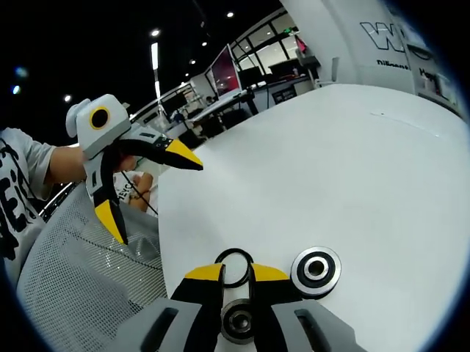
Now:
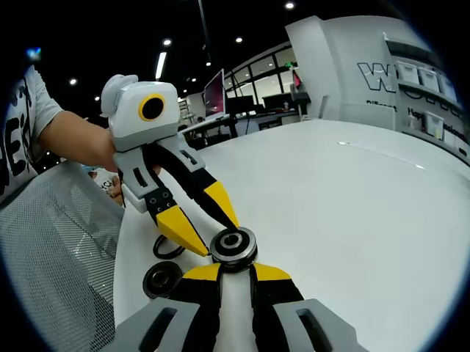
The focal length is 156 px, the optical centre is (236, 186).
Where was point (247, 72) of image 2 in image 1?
[246, 44]
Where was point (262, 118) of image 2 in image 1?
[274, 87]
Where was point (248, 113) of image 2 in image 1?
[258, 84]
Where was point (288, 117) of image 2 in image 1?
[300, 84]
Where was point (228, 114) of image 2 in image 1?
[244, 90]
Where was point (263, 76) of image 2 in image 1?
[263, 46]
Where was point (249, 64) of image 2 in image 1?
[247, 36]
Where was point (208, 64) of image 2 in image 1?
[204, 44]
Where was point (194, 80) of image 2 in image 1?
[193, 62]
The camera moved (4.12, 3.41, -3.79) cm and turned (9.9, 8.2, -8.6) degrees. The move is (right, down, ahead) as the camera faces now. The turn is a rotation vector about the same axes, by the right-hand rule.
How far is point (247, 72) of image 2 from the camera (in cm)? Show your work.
Same point in image 1: (246, 44)
Lens distortion: too large to triangulate
Depth by eye ~ 332.8 cm
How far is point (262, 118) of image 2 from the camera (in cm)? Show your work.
Same point in image 1: (274, 87)
Lens distortion: too large to triangulate
Depth by eye ~ 189.1 cm
